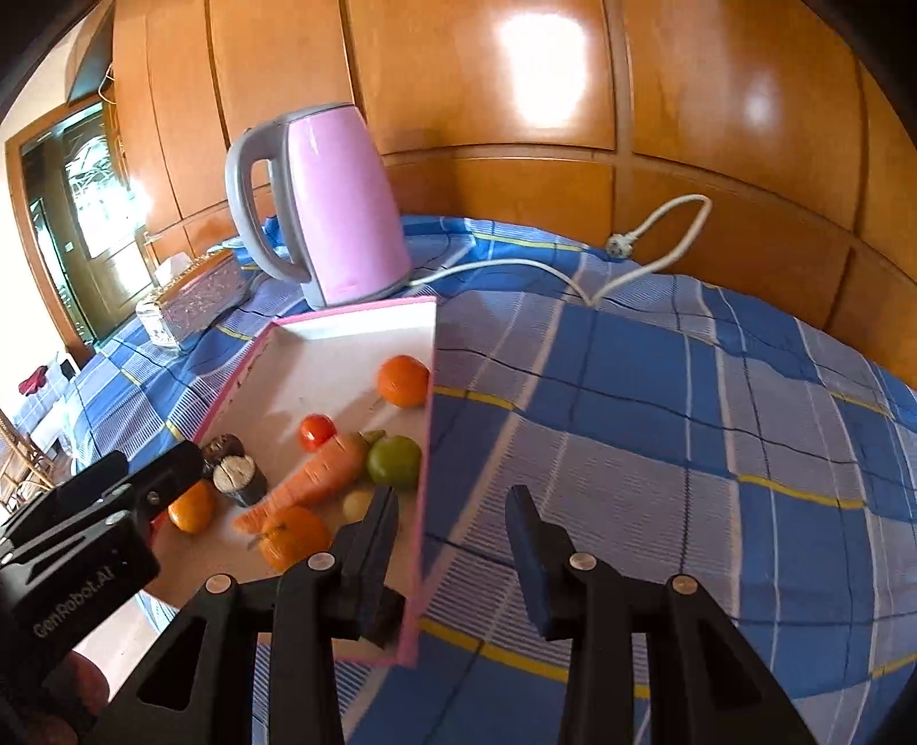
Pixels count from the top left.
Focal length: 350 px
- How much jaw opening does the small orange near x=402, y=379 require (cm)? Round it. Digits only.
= 4
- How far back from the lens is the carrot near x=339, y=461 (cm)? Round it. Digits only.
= 20
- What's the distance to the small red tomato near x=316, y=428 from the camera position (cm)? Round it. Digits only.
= 22
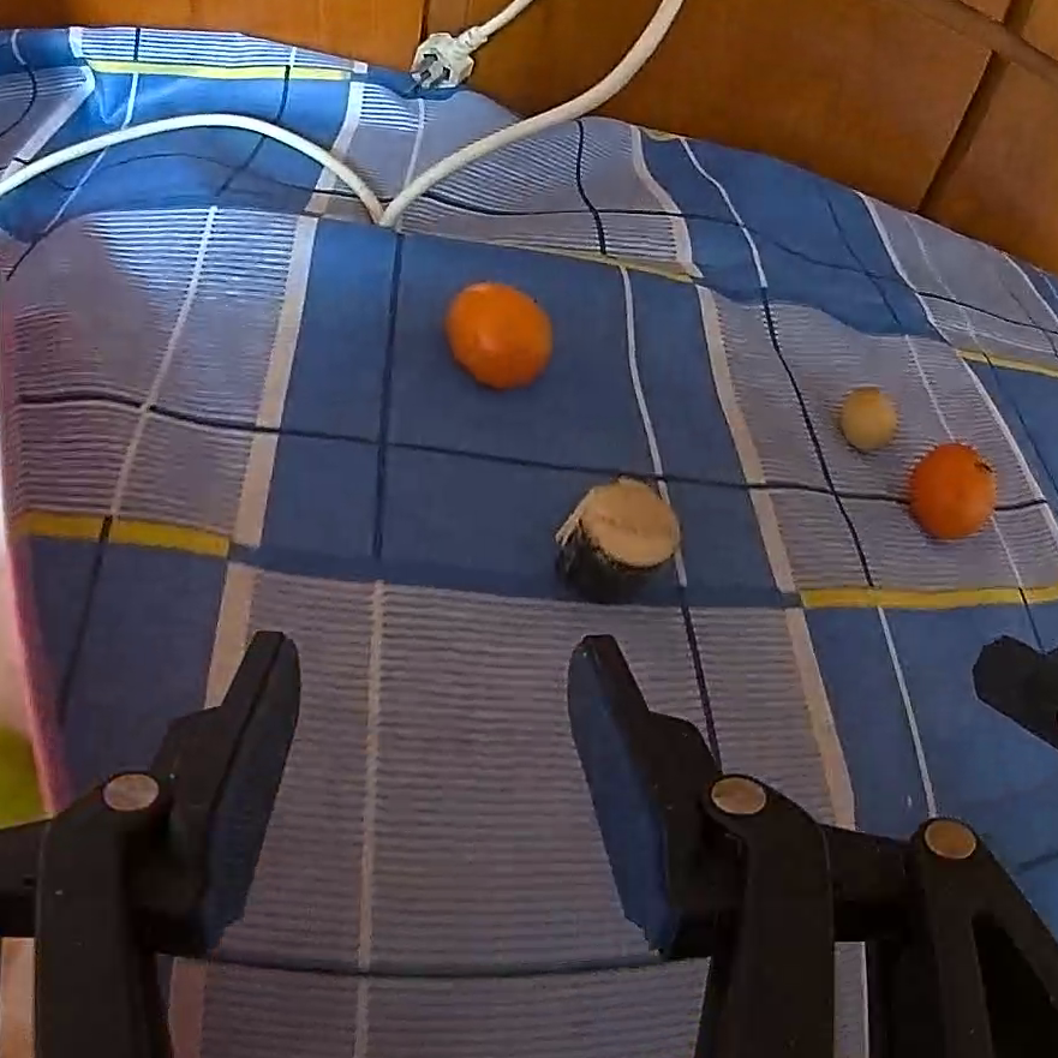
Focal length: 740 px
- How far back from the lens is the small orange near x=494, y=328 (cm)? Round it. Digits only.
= 25
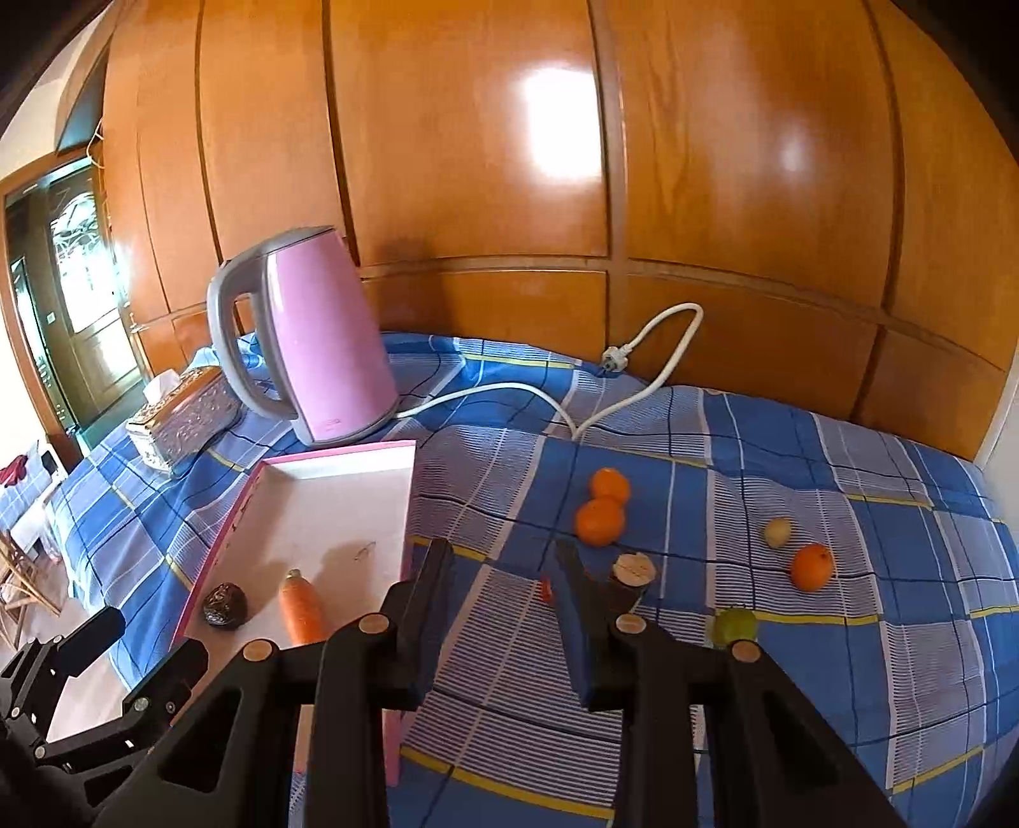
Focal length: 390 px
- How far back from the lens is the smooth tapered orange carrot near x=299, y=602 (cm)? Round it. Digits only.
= 23
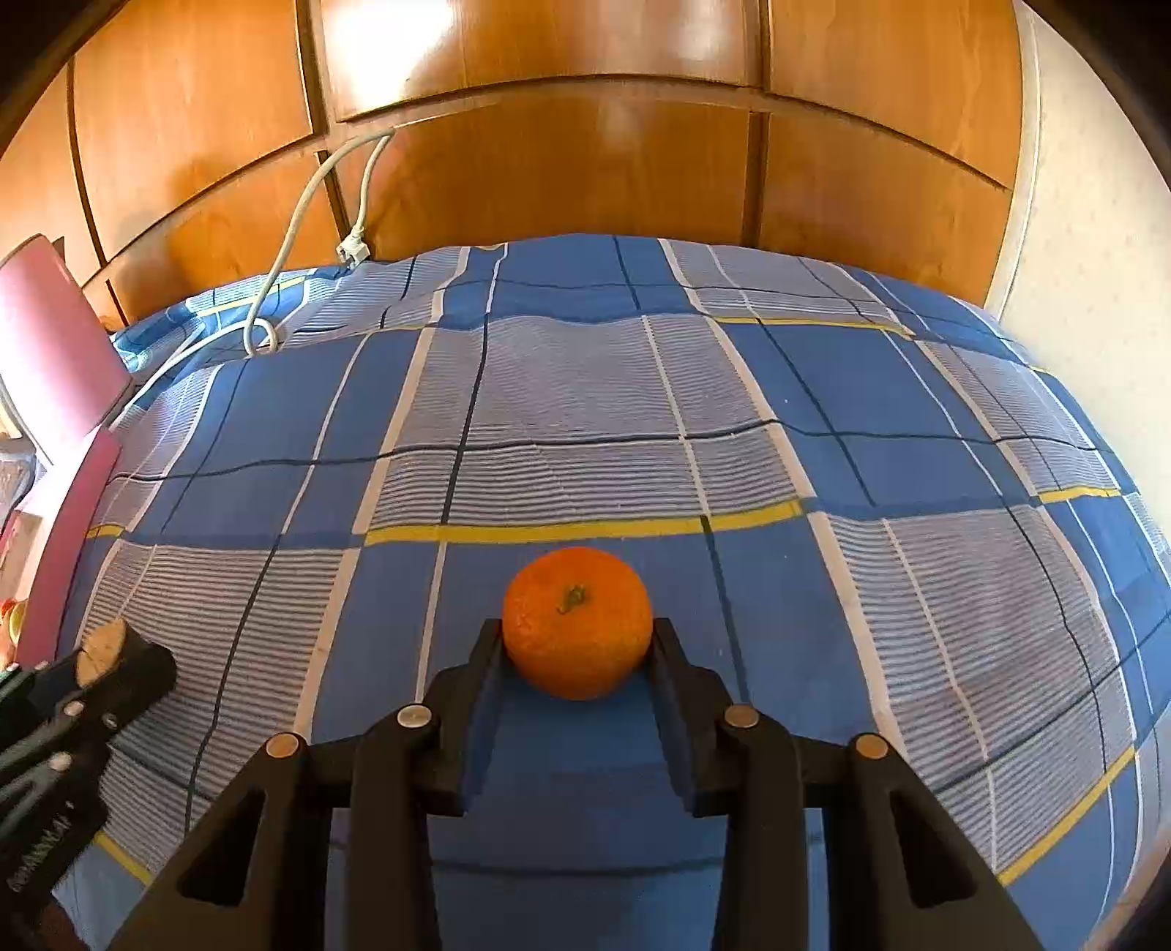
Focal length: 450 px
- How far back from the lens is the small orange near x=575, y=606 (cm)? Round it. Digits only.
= 10
